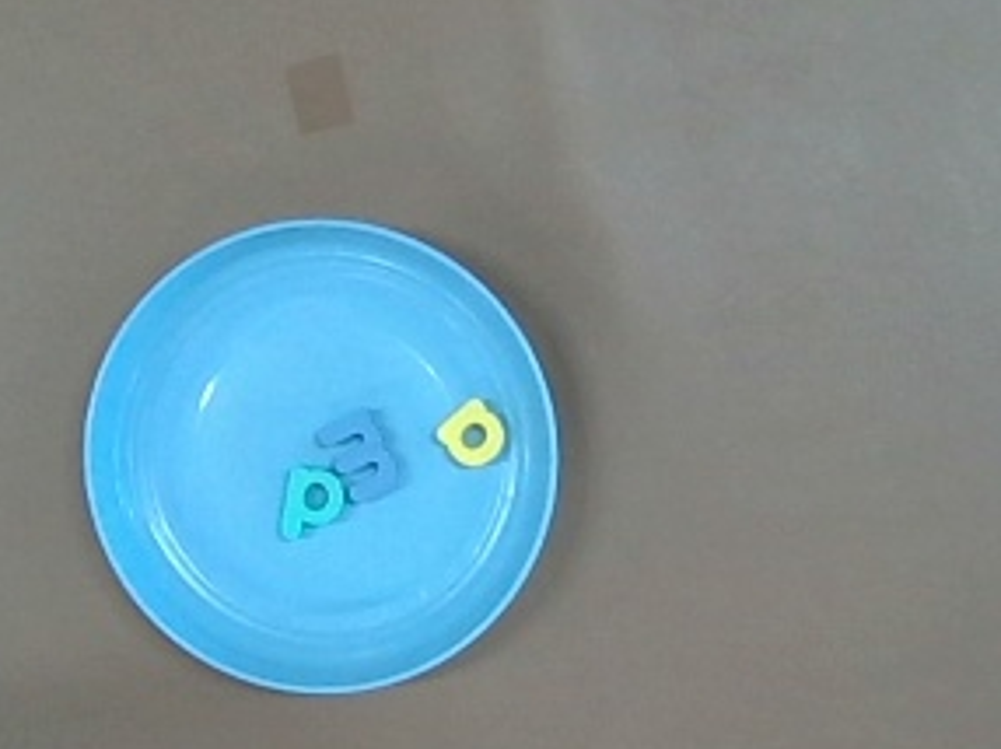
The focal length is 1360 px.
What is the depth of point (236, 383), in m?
0.583
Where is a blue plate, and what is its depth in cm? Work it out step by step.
Pixel: (229, 582)
Opposite edges: (84, 477), (558, 437)
Apparent span = √((558 − 84)² + (477 − 437)²) = 476 px
True span ≈ 20.0 cm
Distance from the camera = focal length × true span ÷ apparent span = 1360 × 20.0 ÷ 476 = 57.1 cm
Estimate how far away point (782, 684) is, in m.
0.587
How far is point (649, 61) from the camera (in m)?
0.566
